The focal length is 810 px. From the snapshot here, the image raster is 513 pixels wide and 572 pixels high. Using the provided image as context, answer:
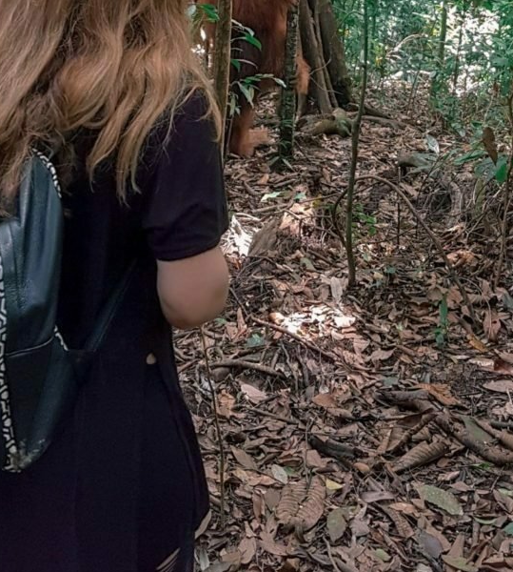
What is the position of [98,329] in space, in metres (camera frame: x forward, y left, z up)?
(1.28, 0.25, -0.07)

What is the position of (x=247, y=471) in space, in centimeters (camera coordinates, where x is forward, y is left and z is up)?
(292, 3, -66)

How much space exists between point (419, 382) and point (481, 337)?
47cm

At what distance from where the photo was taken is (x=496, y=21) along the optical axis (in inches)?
258

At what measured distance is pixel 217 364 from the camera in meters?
3.41

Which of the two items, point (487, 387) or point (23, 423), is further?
point (487, 387)

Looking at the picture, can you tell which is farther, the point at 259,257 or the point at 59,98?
the point at 259,257

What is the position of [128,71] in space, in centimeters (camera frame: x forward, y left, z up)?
(122, 20, 33)

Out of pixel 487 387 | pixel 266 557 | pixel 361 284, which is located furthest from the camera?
pixel 361 284

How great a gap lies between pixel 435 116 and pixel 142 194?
18.1 feet

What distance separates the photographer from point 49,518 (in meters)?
1.28

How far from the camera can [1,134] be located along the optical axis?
46.1 inches

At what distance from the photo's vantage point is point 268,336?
3.61m

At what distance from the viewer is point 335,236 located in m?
4.44

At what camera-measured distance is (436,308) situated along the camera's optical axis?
386 cm

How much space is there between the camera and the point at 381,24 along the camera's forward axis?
7.38 m

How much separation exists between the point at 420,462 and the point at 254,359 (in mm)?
856

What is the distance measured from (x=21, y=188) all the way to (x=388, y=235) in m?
3.48

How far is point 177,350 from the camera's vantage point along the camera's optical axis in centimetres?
353

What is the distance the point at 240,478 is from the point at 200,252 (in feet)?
5.89

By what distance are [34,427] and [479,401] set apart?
2.43 metres

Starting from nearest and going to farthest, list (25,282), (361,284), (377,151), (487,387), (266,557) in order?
(25,282) < (266,557) < (487,387) < (361,284) < (377,151)
